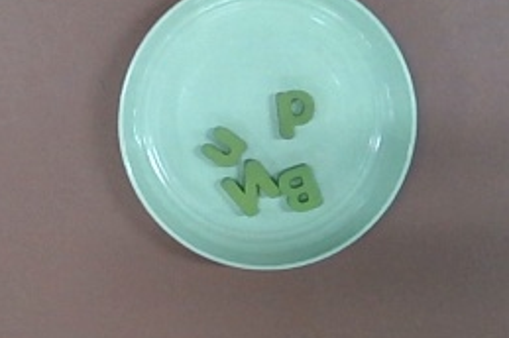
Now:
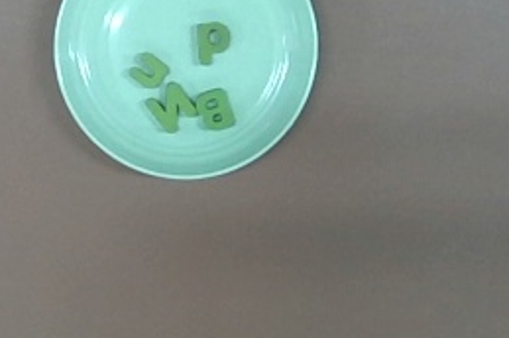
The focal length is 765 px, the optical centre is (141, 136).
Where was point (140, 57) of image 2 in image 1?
[213, 133]
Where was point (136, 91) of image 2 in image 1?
[210, 170]
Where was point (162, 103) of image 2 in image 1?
[239, 182]
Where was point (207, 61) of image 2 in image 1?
[289, 134]
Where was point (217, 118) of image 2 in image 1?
[302, 198]
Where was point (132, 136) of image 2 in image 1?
[206, 221]
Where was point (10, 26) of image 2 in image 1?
[66, 102]
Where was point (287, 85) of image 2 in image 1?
[381, 159]
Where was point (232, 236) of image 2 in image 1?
[323, 329]
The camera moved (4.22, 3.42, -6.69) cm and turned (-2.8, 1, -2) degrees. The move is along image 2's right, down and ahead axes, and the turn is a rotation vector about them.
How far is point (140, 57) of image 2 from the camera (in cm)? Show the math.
In image 1: (213, 133)
Lens distortion: small
Without the rotation = (213, 133) rotated by (2.8, -1, 2) degrees = (200, 98)
Parallax in x = 200 - 140 = 60 px
Pixels from centre = 200 - 141 = 59 px
Depth = (focal length * move right - pixels from centre * move ahead) / parallax = (765 * 4.22 - 59 * (-6.69)) / 60 = (3228.3 - (-394.71)) / 60 = 3623.01 / 60 = 60.4 cm
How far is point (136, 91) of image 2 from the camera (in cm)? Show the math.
In image 1: (210, 170)
Lens distortion: small
Without the rotation = (210, 170) rotated by (2.8, -1, 2) degrees = (196, 135)
Parallax in x = 196 - 136 = 60 px
Pixels from centre = 196 - 141 = 55 px
Depth = (focal length * move right - pixels from centre * move ahead) / parallax = (765 * 4.22 - 55 * (-6.69)) / 60 = (3228.3 - (-367.95)) / 60 = 3596.25 / 60 = 59.9 cm
